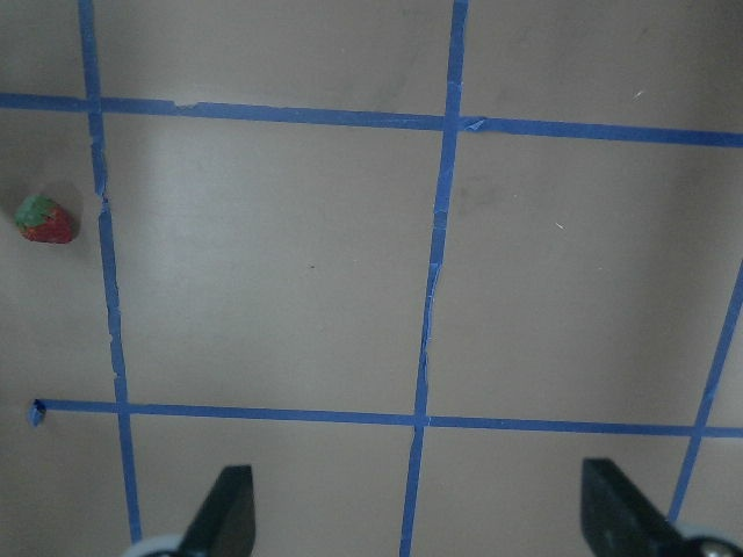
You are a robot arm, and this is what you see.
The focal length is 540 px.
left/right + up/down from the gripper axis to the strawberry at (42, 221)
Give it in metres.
left by 0.236 metres; up by 0.076 metres

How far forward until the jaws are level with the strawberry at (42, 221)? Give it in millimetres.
206 millimetres

